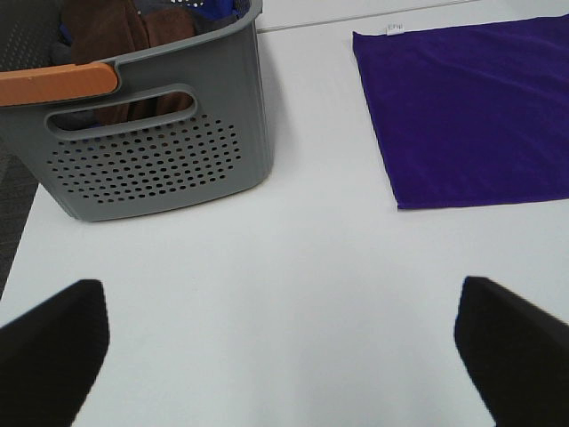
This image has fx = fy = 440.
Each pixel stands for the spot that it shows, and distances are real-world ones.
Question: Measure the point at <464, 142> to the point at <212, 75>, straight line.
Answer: 29.9cm

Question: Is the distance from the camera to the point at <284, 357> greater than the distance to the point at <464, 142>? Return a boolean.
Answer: False

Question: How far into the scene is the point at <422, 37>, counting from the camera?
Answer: 63.5cm

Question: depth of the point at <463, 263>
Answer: 40.2cm

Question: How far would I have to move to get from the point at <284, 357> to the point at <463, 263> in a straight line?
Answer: 18.2cm

